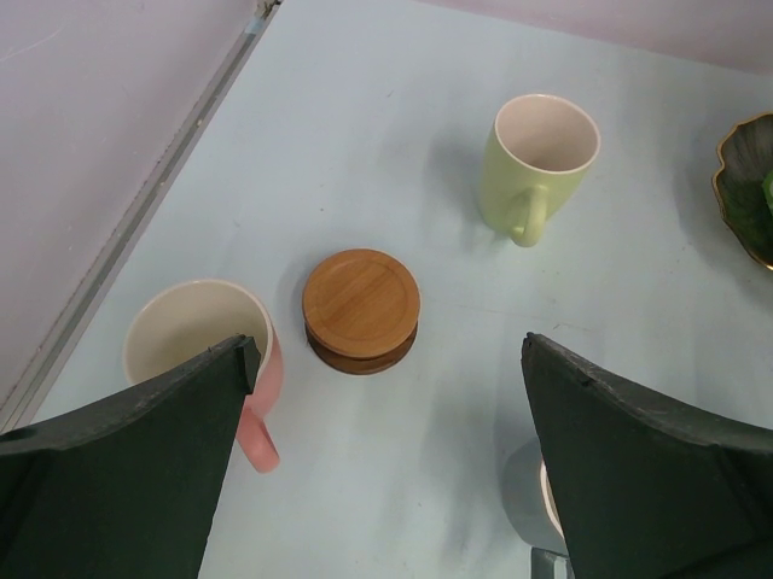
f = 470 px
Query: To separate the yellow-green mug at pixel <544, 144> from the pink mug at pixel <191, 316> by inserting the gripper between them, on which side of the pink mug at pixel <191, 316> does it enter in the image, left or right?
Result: right
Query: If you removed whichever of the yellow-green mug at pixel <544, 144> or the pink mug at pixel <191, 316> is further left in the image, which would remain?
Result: the yellow-green mug
